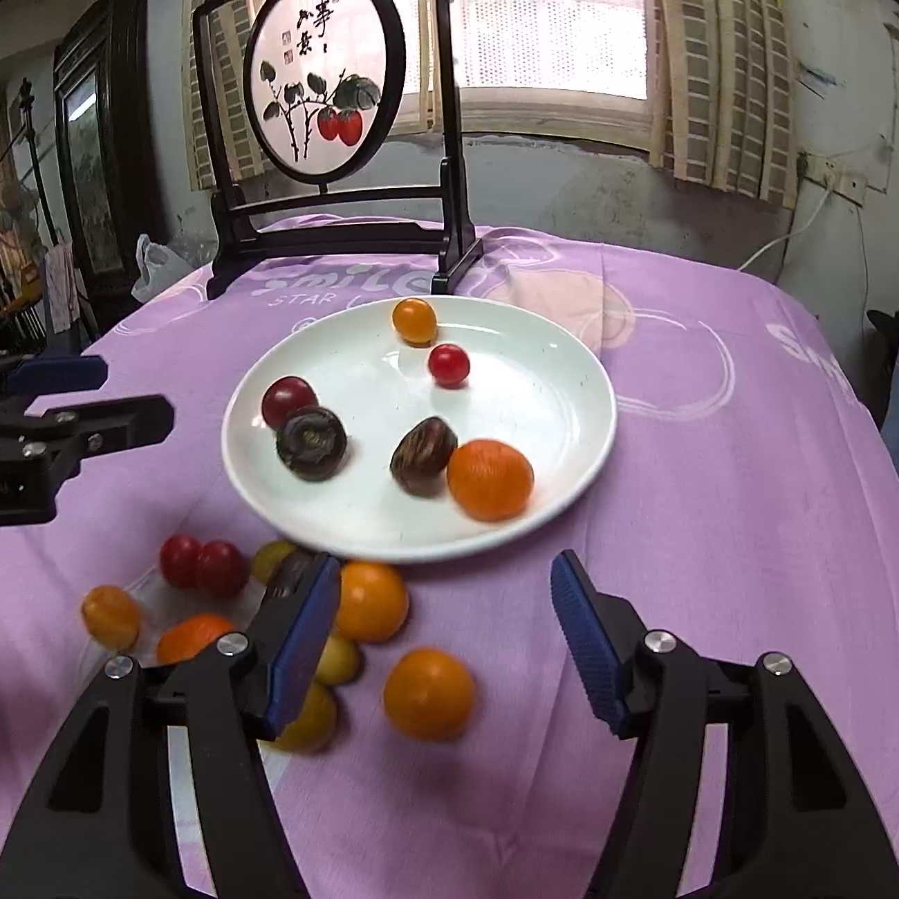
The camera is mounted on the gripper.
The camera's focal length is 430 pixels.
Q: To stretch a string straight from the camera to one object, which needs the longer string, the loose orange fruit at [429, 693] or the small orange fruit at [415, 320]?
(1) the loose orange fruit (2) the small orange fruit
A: 2
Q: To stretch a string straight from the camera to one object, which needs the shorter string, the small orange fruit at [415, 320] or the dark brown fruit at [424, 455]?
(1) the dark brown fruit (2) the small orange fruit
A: 1
